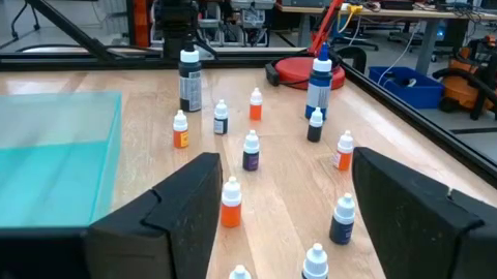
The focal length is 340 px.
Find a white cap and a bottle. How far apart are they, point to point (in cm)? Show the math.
White cap: pixel (315, 265), depth ≈ 23.1 cm
Bottle: pixel (345, 209), depth ≈ 28.9 cm
Offset in the image plane ≈ 4.1 cm
Depth offset = 28.9 − 23.1 = 5.8 cm
Distance = √(offset in the image plane² + depth offset²) = √(4.1² + 5.8²) = 7.1 cm
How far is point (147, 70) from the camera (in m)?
0.707
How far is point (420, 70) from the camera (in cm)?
302.6
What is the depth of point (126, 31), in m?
2.806
